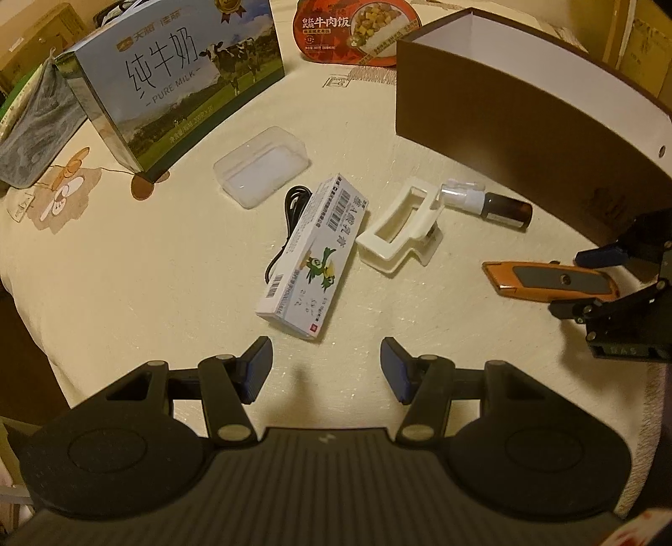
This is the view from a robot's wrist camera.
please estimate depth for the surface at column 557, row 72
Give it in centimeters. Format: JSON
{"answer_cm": 29.0}
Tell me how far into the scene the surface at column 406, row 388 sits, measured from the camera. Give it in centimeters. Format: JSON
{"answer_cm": 10.1}
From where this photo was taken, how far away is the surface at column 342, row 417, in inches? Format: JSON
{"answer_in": 7.7}
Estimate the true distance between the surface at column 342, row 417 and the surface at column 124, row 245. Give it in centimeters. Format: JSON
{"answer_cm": 28.7}
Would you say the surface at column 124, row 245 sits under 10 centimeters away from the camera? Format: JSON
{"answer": false}
